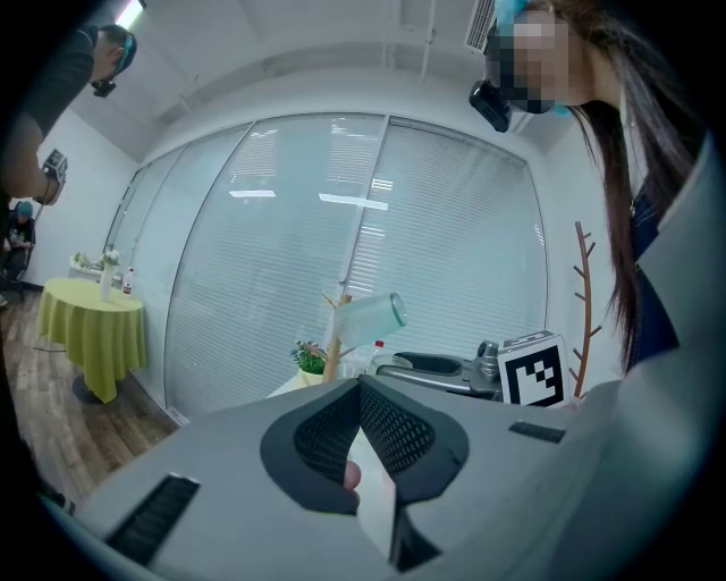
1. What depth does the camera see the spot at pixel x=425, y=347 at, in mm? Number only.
678
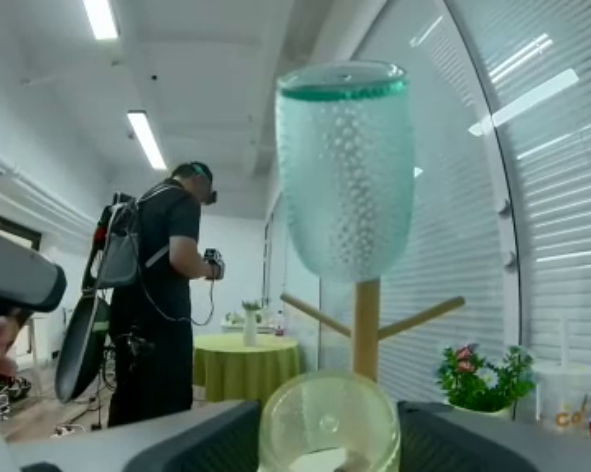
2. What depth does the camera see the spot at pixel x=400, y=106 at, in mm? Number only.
86
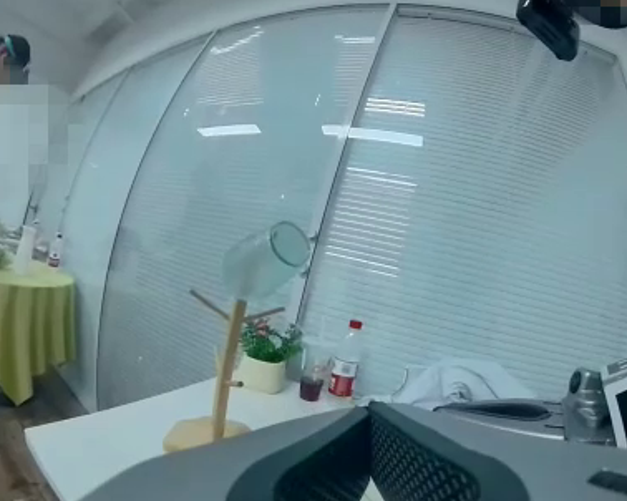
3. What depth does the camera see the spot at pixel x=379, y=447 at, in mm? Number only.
80
